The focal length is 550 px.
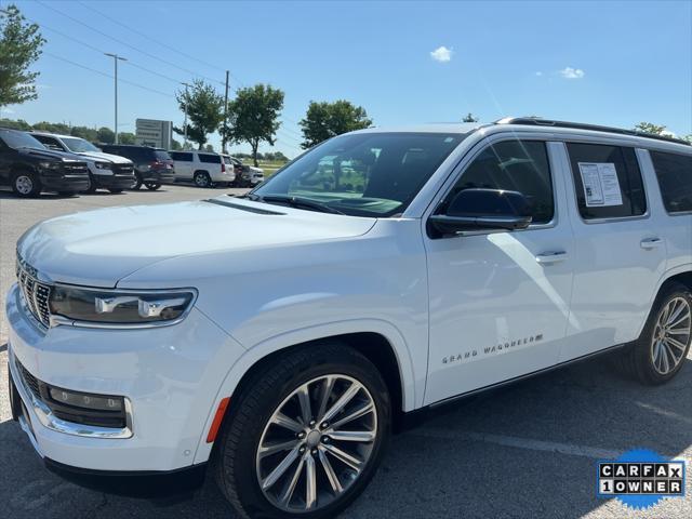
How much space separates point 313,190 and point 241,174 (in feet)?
85.4

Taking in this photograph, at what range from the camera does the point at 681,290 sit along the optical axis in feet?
14.0

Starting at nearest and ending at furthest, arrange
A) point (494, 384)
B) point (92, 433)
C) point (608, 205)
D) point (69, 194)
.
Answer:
point (92, 433) < point (494, 384) < point (608, 205) < point (69, 194)

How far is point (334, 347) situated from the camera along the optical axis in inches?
94.2

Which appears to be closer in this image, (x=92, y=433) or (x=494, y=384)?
(x=92, y=433)

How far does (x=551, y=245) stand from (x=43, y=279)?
8.46ft

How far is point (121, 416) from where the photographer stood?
1.99m

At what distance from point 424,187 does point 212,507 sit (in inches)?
73.9

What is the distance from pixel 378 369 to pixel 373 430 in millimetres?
292

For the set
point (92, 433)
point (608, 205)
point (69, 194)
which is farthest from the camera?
point (69, 194)

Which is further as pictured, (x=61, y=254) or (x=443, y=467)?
(x=443, y=467)

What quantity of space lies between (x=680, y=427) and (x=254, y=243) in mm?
3248

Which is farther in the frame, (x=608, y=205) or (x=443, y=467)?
(x=608, y=205)

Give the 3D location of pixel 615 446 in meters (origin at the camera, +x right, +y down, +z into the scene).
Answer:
(1.68, 1.16, 3.42)

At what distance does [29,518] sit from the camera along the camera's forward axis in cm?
245

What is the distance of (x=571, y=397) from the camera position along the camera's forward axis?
4.13 meters

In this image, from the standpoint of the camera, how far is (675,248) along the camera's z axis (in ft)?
13.3

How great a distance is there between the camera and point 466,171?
2906 mm

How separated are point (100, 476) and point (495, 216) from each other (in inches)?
77.7

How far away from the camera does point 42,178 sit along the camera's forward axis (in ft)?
47.2

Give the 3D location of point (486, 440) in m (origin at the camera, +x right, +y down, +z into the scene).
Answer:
(0.87, 1.13, 3.41)

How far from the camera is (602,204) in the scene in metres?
3.59

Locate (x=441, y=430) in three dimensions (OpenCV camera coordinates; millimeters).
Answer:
(617, 1106, 3533)
